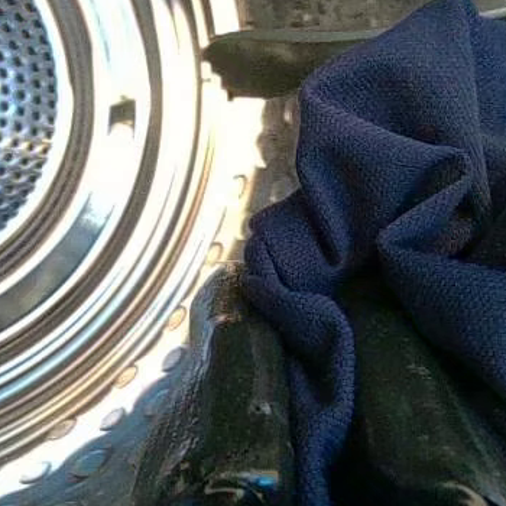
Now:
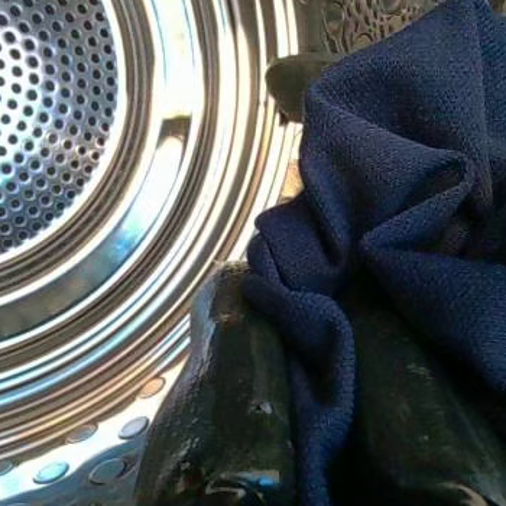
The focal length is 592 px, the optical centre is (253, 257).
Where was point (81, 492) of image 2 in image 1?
[66, 487]
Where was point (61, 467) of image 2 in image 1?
[45, 465]
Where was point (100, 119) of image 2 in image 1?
[44, 112]
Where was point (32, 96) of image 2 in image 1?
out of view
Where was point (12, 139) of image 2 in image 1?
out of view
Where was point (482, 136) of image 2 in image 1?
on the gripper
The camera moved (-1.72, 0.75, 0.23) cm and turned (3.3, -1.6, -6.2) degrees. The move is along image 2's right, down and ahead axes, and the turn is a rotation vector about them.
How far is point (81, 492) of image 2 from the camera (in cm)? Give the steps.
Match in image 1: (66, 487)
Lens distortion: small
Without the rotation = (66, 487) rotated by (-3.3, 1.6, 6.2) degrees = (54, 504)
Disparity in x = 54 − 81 = -27 px
Pixels from centre = 54 − 253 = -199 px
Depth = (focal length × move right − pixels from centre × move ahead) ÷ disparity = (592 × (-1.72) − (-199) × 0.23) ÷ (-27) = (-1018.24 − (-45.77)) ÷ (-27) = -972.47 ÷ (-27) = 36.0 cm
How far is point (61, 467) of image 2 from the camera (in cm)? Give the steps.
Match in image 1: (45, 465)
Lens distortion: small
Without the rotation = (45, 465) rotated by (-3.3, 1.6, 6.2) degrees = (36, 478)
Disparity in x = 36 − 61 = -25 px
Pixels from centre = 36 − 253 = -217 px
Depth = (focal length × move right − pixels from centre × move ahead) ÷ disparity = (592 × (-1.72) − (-217) × 0.23) ÷ (-25) = (-1018.24 − (-49.91)) ÷ (-25) = -968.33 ÷ (-25) = 38.7 cm
